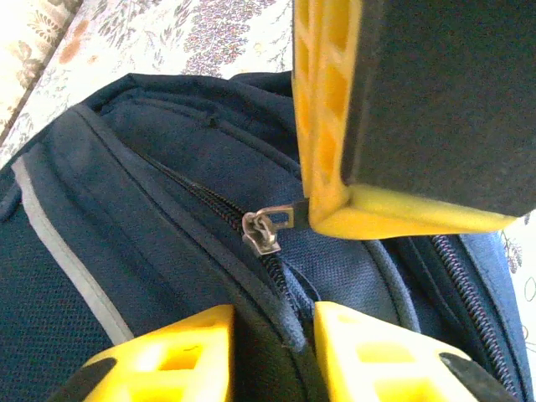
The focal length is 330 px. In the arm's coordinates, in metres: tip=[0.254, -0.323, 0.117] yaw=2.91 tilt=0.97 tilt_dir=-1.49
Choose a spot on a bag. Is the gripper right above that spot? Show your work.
Bag: pixel (127, 197)
Where the gripper would land: (277, 320)
Gap right in the picture ~ -0.048 m
Gap up in the picture ~ 0.041 m
Picture right, in the arm's axes = (cos(yaw), sin(yaw)) = (cos(2.91), sin(2.91)) = (-0.973, 0.230)
Picture up, in the arm's axes = (-sin(yaw), cos(yaw)) = (-0.230, -0.973)
Move = gap right * picture right + gap up * picture up = -0.048 * (-0.973, 0.230) + 0.041 * (-0.230, -0.973) = (0.037, -0.051) m
Target = tip + move = (0.254, -0.323) + (0.037, -0.051) = (0.291, -0.374) m
Distance to move = sqrt(0.037**2 + (-0.051)**2) = 0.063 m
Lined up (within 0.02 m)? 0.063 >= 0.02, so no
